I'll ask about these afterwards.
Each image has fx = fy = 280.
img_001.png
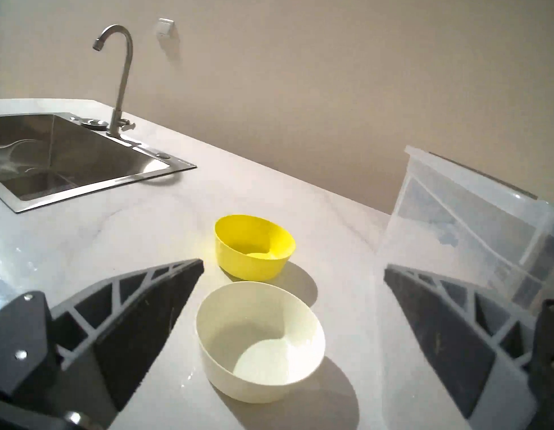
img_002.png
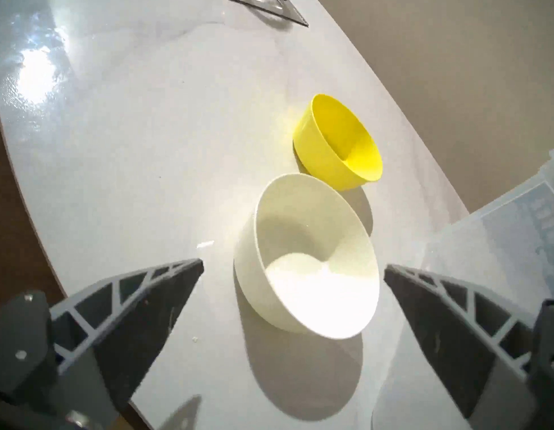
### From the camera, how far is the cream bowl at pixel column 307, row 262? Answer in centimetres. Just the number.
23.7

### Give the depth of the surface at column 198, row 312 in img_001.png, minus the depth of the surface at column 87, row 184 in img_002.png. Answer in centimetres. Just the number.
8.8

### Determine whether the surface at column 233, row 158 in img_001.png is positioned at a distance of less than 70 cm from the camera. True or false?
False

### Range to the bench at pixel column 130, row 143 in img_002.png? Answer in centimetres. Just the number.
18.3

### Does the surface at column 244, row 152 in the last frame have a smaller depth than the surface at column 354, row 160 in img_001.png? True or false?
True

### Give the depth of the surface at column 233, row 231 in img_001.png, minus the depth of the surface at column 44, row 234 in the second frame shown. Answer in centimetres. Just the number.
30.5

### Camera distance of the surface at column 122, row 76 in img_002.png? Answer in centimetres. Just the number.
20.0

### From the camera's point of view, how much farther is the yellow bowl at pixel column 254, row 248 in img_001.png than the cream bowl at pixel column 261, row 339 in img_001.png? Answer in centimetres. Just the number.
16.0

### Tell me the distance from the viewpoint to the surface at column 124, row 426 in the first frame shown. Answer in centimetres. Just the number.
17.7

